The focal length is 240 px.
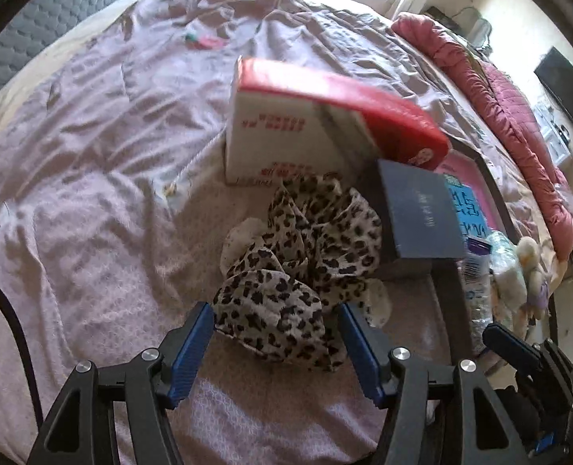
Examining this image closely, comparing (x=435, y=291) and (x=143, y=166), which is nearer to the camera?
(x=143, y=166)

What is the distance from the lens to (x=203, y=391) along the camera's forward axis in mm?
108

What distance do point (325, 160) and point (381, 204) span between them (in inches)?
1.97

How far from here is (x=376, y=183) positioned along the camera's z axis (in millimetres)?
160

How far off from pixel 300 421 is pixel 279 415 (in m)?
0.015

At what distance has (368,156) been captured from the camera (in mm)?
165

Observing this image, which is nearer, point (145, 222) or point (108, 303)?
point (108, 303)

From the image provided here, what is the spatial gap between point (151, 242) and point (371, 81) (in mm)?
417

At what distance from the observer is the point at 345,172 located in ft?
0.585

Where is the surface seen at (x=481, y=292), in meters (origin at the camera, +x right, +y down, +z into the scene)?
(0.169, 0.049, 0.156)

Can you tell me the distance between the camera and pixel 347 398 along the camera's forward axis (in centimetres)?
13.0

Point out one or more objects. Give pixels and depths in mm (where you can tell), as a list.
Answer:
- pink quilt (498,96)
- white cloth (240,239): 145 mm
- navy box (419,219): 146 mm
- crumpled leopard-print cloth (292,274): 125 mm

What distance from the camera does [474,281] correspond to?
163 millimetres

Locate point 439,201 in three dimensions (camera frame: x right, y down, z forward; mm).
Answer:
(117, -24, 159)

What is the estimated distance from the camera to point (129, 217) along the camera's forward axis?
0.138 m

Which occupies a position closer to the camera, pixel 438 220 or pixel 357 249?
pixel 357 249

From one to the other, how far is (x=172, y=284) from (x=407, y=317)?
0.178 metres

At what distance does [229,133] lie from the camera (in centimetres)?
14.8
